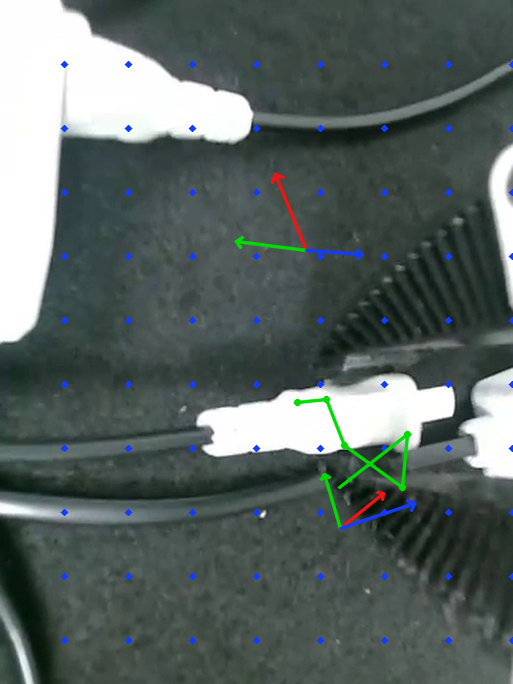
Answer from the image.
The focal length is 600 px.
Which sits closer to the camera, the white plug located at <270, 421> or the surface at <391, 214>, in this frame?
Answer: the white plug located at <270, 421>
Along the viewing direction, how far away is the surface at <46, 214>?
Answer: 3.5 inches
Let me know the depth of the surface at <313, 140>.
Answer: 5.5 inches
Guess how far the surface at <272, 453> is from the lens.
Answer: 5.1 inches
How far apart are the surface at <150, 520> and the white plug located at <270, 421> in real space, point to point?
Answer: 1.2 inches
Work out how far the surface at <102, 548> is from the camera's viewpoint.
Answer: 4.4 inches
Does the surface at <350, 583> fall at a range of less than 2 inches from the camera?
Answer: no
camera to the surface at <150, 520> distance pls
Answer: 4.5 inches
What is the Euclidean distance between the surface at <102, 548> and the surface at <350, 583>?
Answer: 2.3 inches
